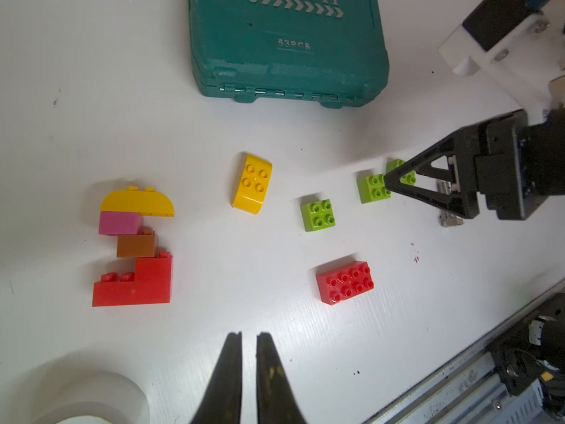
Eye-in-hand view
**To find the curved yellow brick at <148, 202> in a copy of this photo rotated 180 degrees, should you look on the right or left?
(a) right
(b) left**
a

**If the arm jogs its gripper a bit to the left in the camera image, does that move it toward or away from the curved yellow brick at <148, 202>?
(a) away from
(b) toward**
b

